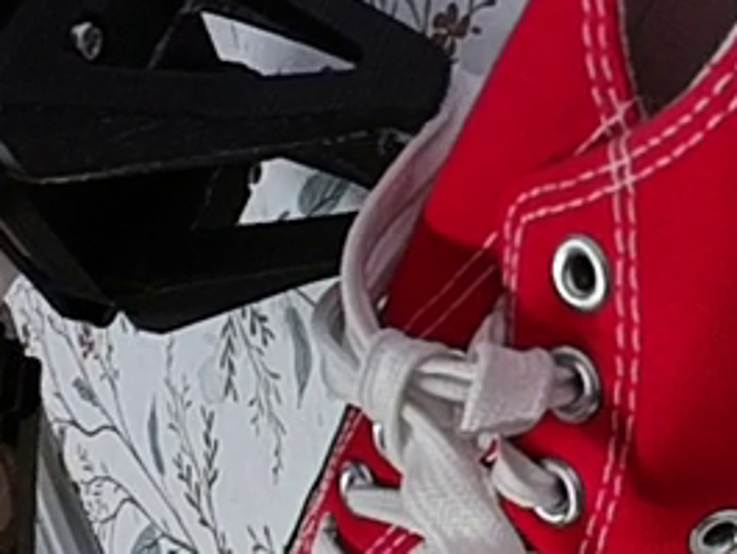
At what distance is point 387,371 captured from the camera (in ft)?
0.400

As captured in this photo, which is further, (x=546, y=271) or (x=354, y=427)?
(x=354, y=427)

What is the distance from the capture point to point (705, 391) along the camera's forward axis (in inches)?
3.96

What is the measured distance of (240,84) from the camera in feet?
0.514

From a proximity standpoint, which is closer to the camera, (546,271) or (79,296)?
(546,271)

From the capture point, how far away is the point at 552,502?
4.78 inches

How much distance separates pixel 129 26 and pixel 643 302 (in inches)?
4.45

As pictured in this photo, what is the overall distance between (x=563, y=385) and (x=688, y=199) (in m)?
0.033

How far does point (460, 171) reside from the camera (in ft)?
0.430

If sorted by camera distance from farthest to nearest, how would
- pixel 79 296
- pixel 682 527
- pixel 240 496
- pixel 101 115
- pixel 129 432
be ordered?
1. pixel 129 432
2. pixel 240 496
3. pixel 79 296
4. pixel 101 115
5. pixel 682 527

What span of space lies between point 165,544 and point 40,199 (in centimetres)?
18.6

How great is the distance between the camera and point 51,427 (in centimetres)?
46.0

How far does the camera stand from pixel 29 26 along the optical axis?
0.156 metres

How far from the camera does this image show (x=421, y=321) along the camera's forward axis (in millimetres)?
139

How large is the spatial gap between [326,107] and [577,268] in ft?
0.193

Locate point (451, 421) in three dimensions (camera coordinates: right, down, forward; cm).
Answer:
(1.0, 1.9, 12.1)

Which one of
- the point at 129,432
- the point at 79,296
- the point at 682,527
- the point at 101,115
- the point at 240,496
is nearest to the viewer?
the point at 682,527

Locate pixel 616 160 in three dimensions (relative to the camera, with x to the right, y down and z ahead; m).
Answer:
(0.028, -0.013, 0.102)

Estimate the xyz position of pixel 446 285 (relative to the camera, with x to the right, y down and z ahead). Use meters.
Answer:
(0.011, 0.001, 0.136)

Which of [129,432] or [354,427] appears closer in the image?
[354,427]

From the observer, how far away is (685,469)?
106 mm

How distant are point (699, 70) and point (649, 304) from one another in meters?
0.026

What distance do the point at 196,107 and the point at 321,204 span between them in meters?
0.096
